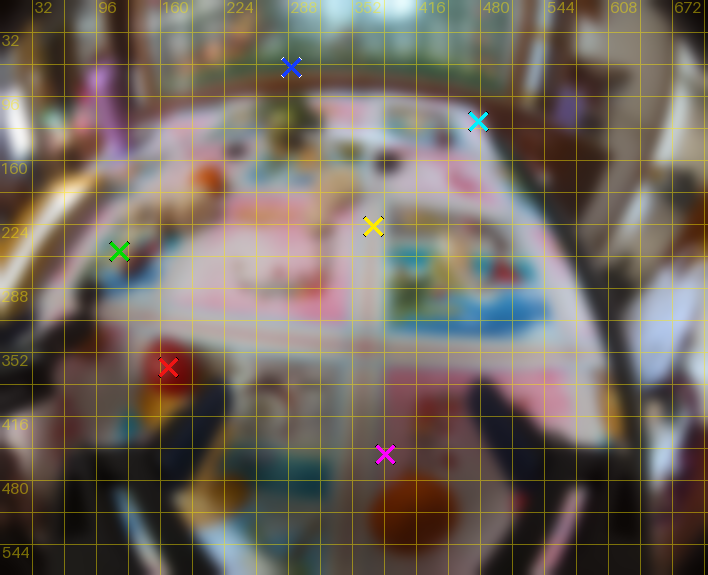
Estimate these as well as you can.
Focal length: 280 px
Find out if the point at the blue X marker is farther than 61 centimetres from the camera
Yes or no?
yes
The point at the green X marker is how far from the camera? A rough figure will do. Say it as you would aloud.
nineteen centimetres
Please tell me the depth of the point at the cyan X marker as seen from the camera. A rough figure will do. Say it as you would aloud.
thirty-nine centimetres
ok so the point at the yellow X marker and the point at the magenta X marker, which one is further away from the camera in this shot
the point at the yellow X marker
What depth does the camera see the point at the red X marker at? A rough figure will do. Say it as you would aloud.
eleven centimetres
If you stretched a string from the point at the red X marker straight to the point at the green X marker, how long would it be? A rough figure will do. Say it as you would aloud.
seventeen centimetres
